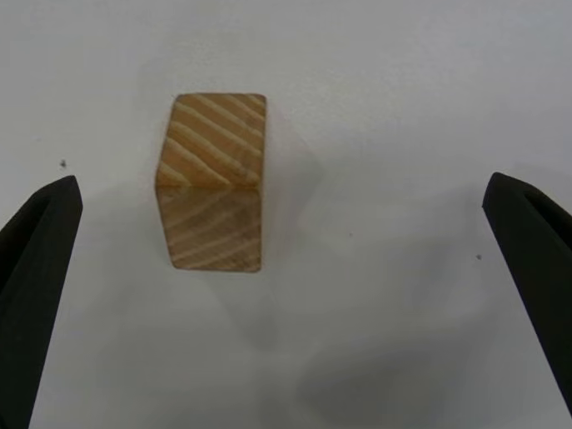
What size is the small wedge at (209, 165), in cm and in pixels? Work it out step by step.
Actual size ≈ 4.7 cm
Edge pixels: (206, 270), (212, 94)
Size in the image = sqrt((212 - 206)^2 + (270 - 94)^2) = 176 px
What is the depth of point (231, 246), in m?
0.139
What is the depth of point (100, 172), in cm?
15.0
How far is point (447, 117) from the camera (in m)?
0.141
